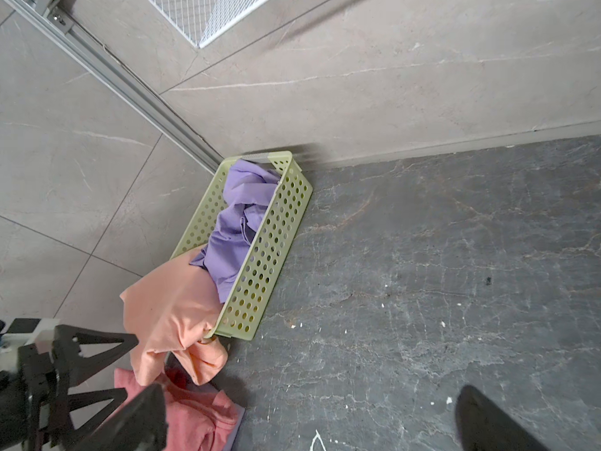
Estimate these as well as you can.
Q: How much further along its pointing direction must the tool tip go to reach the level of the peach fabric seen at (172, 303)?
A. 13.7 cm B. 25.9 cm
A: B. 25.9 cm
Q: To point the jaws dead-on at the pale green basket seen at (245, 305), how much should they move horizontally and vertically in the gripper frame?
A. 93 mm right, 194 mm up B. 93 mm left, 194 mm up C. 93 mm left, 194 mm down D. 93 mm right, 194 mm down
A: C. 93 mm left, 194 mm down
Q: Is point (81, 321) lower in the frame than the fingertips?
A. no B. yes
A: A. no
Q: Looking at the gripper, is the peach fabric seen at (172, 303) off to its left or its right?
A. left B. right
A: A. left
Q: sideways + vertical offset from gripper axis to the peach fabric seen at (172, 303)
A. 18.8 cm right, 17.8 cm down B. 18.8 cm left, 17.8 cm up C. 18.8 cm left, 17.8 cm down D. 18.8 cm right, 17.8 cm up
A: C. 18.8 cm left, 17.8 cm down
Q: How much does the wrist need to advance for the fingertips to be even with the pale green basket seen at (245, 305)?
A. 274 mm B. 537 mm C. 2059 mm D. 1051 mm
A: A. 274 mm
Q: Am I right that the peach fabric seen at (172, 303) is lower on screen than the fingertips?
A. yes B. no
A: B. no
